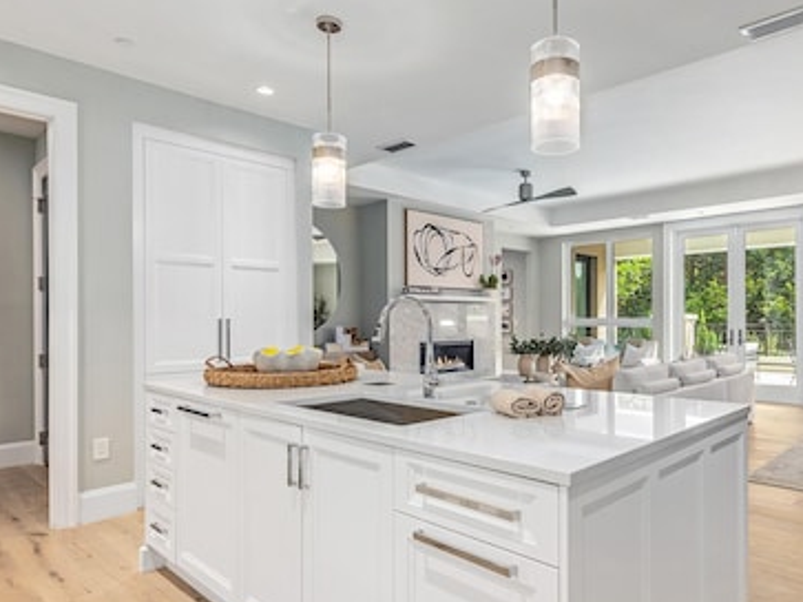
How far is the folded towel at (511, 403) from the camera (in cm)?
173.7
